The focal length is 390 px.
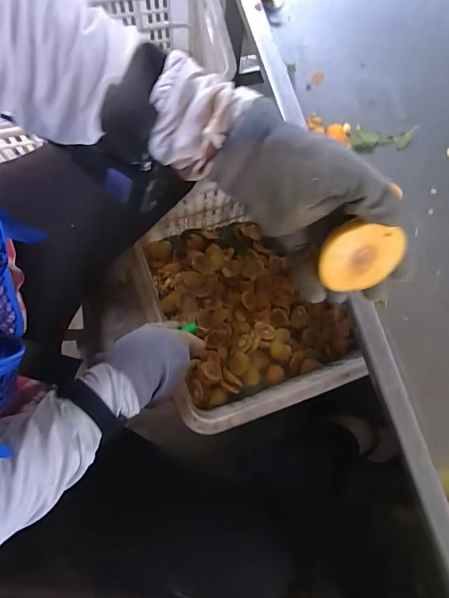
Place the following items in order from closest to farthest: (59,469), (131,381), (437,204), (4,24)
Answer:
(4,24) < (59,469) < (131,381) < (437,204)

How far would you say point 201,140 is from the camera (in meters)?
0.254

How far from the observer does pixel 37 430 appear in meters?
0.312

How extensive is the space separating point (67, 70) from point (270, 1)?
368 mm

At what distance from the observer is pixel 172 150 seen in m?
0.267

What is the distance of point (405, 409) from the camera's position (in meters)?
0.346

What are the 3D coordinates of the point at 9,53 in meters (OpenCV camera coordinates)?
(-0.130, -0.148, 0.235)

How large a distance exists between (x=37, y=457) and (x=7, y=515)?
43 mm

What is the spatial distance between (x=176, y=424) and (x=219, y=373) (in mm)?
122

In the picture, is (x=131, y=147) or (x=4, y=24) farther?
(x=131, y=147)

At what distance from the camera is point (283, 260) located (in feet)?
2.397

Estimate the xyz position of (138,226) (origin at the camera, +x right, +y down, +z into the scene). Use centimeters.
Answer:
(-11.4, -9.6, 51.8)

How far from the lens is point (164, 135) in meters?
0.261

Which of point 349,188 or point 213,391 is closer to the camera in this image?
point 349,188

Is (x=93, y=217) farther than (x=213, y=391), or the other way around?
(x=213, y=391)

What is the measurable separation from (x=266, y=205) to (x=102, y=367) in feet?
0.697

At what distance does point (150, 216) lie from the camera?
1.687ft

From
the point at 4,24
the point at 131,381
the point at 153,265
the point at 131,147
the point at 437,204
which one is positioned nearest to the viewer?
the point at 4,24

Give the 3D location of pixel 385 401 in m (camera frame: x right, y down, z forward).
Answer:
(0.145, 0.092, 0.350)

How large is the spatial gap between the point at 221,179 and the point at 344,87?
0.280m

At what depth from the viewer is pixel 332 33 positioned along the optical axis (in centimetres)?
48.3

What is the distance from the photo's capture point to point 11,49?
23.4 centimetres

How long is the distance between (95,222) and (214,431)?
30.9cm
